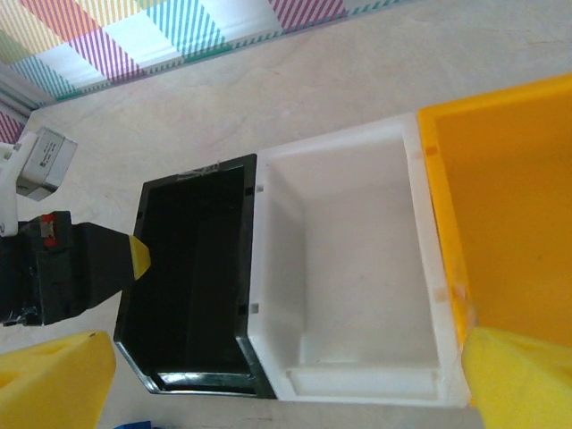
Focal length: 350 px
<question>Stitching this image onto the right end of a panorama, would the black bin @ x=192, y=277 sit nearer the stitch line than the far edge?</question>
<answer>Yes.</answer>
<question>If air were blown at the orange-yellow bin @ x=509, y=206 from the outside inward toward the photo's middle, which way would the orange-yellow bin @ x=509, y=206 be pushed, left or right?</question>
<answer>Left.</answer>
